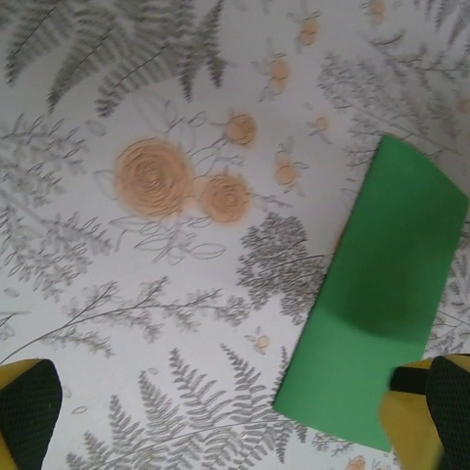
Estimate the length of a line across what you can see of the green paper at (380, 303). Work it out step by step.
Real size ≈ 21.0 cm
Opposite edges: (328, 433), (436, 168)
Size in the image = √((436 - 328)² + (433 - 168)²) = 286 px
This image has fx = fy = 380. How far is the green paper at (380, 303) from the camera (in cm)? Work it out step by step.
Depth = focal length · real size / size in the image = 380 · 21.0 / 286 = 27.9 cm
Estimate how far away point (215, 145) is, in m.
0.209
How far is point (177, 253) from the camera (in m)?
0.204
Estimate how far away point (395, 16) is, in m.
0.262
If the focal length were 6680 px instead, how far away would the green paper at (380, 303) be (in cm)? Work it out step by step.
Depth = focal length · real size / size in the image = 6680 · 21.0 / 286 = 490.5 cm
